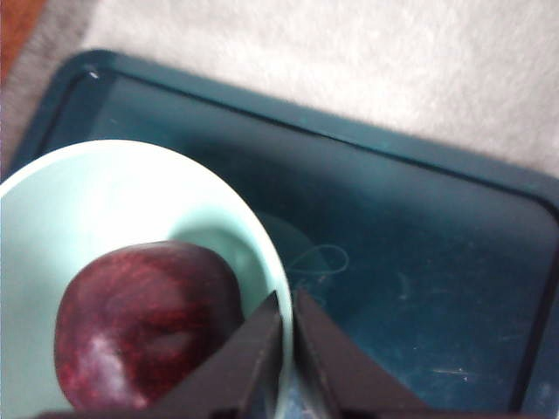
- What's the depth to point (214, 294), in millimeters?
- 119 mm
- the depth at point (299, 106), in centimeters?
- 18.7 cm
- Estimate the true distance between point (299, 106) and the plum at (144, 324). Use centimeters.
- 12.2 cm
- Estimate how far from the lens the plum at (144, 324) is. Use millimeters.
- 106 mm
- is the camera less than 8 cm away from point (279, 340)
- no
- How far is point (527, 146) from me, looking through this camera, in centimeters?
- 17.0 cm
